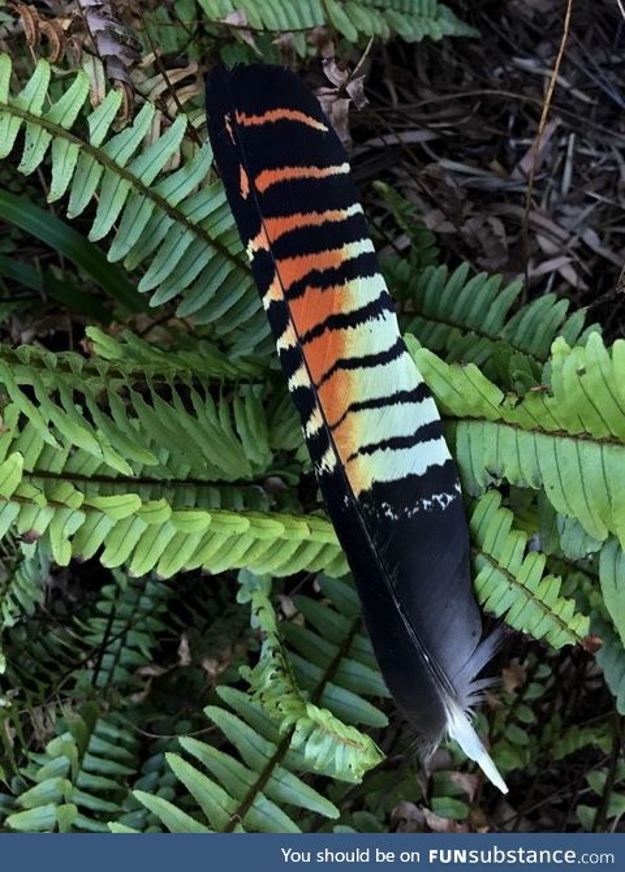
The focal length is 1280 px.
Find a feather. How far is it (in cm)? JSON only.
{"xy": [357, 398], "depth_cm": 42.0}
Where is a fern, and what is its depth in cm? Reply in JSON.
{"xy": [281, 724], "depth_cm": 45.5}
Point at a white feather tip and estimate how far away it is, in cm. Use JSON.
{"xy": [473, 745], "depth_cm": 43.9}
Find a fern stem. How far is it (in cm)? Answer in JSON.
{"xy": [289, 734], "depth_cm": 47.4}
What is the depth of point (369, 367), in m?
0.42
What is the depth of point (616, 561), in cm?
41.7
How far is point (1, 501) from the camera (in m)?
0.42
